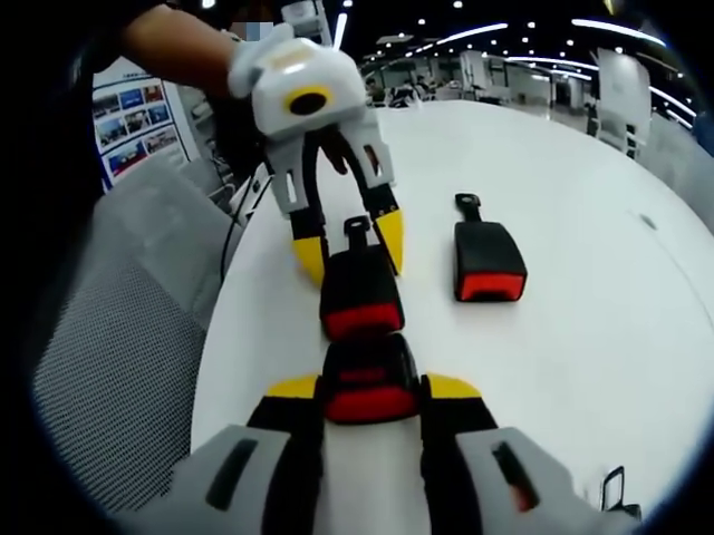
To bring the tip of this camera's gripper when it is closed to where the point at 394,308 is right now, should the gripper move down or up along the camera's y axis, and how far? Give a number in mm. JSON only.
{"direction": "up", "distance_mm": 41}

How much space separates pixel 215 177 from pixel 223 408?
197.9 cm

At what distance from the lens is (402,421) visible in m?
0.11

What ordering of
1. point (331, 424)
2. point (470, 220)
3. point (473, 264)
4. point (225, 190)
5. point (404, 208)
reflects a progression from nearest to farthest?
point (331, 424)
point (473, 264)
point (470, 220)
point (404, 208)
point (225, 190)

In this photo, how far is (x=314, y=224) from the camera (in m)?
0.17

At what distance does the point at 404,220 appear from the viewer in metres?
0.24

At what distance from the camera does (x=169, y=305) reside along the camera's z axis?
0.586ft

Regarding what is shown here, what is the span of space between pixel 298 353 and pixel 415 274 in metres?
0.11

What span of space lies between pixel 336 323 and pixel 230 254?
22.7 cm

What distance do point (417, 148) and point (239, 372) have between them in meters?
0.48

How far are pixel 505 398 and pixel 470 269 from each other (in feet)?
0.28

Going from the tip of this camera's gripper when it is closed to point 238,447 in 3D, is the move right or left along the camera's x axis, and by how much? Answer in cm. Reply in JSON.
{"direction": "left", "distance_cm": 4.1}

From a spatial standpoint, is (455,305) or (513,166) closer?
(455,305)

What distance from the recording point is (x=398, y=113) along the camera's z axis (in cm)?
90.9

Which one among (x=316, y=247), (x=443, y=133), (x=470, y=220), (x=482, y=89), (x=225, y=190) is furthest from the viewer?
(x=482, y=89)

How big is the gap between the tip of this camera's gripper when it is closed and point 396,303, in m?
0.05

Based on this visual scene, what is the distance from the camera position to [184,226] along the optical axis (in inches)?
8.98

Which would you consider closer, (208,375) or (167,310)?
(208,375)

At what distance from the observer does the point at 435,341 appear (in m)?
0.14

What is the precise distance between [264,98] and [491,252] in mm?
175

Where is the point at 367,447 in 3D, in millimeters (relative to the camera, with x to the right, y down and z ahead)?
(1, 95, 102)

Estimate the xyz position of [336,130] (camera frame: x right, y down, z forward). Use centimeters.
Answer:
(-2.3, -11.2, 16.1)

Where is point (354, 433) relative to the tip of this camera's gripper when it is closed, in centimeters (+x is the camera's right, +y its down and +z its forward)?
(-1.0, 2.8, -1.6)

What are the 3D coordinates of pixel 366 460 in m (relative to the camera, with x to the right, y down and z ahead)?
(0.001, 0.101, 0.096)

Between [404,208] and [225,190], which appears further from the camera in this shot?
[225,190]

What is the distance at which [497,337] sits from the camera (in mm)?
132

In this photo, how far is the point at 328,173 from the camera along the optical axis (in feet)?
1.33
